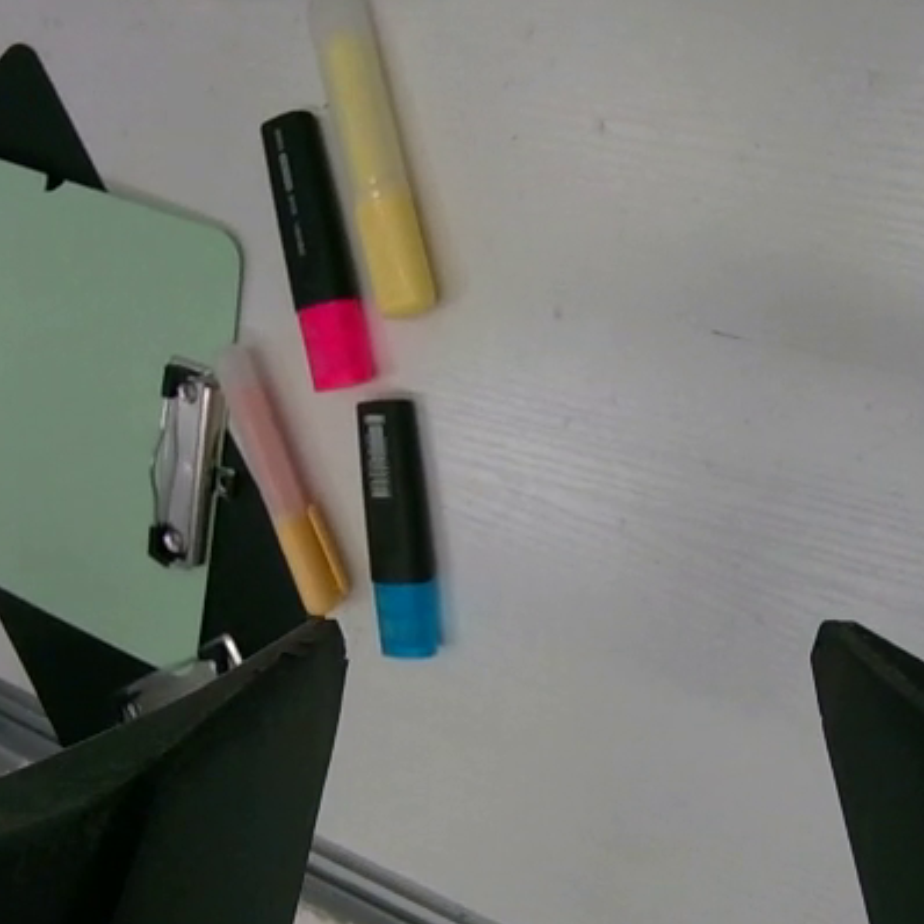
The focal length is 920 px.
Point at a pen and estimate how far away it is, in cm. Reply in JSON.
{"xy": [314, 244], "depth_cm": 34.5}
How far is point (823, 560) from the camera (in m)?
0.306
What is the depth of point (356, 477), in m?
0.378
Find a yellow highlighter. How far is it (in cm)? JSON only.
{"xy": [340, 24], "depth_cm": 32.6}
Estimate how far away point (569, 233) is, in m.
0.317
